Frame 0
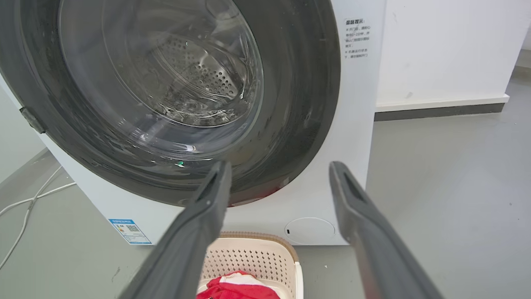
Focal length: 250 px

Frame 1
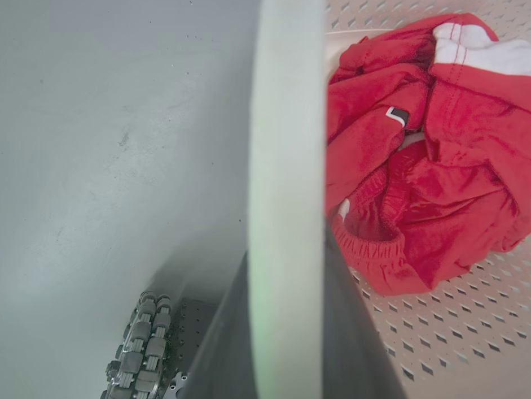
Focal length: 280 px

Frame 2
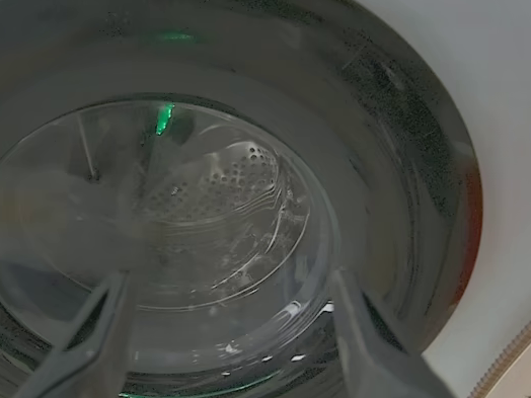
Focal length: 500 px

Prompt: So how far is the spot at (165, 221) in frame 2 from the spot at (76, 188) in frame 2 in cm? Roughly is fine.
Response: 9

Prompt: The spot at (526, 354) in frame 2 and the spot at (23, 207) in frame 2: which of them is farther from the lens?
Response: spot at (526, 354) in frame 2

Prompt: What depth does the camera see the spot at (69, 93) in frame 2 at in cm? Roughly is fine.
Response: 32

